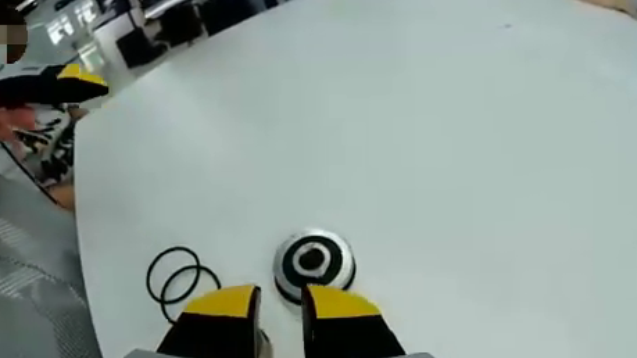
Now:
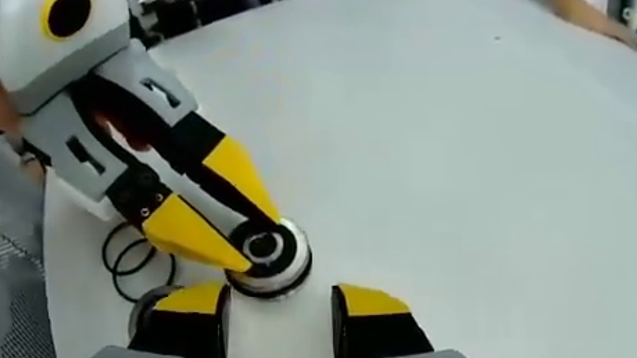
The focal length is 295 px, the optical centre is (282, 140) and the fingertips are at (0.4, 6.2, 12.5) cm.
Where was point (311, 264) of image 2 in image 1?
[355, 272]
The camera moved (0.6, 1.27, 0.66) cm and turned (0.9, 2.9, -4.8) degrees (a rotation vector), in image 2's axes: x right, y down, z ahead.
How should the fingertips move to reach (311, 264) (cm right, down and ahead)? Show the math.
Same point in image 1: (355, 272)
Lens distortion: too large to triangulate
Estimated depth ≈ 13.2 cm
Right of the camera ≈ 1.4 cm
Down from the camera ≈ 5.9 cm
From the fingertips = (right, down, depth) - fingertips = (1.4, 5.9, 13.2) - (0.4, 6.2, 12.5) = (1.0, -0.3, 0.7) cm
If I closed now, would that point be between the fingertips? maybe
